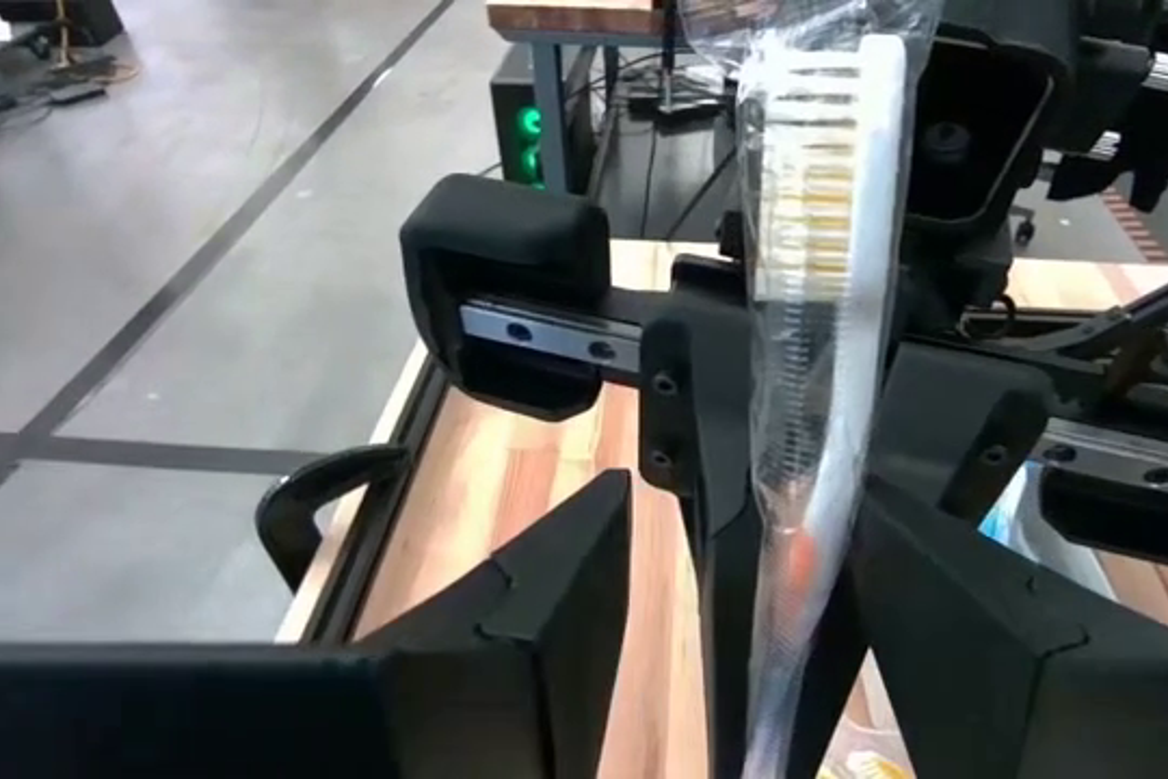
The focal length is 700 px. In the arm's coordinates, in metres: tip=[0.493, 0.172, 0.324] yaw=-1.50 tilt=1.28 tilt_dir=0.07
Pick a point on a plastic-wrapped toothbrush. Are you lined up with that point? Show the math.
Plastic-wrapped toothbrush: pixel (835, 89)
Going straight down, the gripper lands at: (743, 553)
Offset right in the picture: about 0.010 m
Offset up in the picture: about 0.012 m
Picture right, in the arm's axes = (cos(yaw), sin(yaw)) = (cos(-1.50), sin(-1.50)) = (0.071, -0.997)
Picture up, in the arm's axes = (-sin(yaw), cos(yaw)) = (0.997, 0.071)
Move = offset right * picture right + offset up * picture up = 0.010 * (0.071, -0.997) + 0.012 * (0.997, 0.071) = (0.013, -0.009) m
New position = tip + move = (0.493, 0.172) + (0.013, -0.009) = (0.506, 0.163) m
Distance to move = sqrt(0.013^2 + (-0.009)^2) = 0.016 m
Lined up (within 0.02 m)? 0.016 < 0.02, so yes
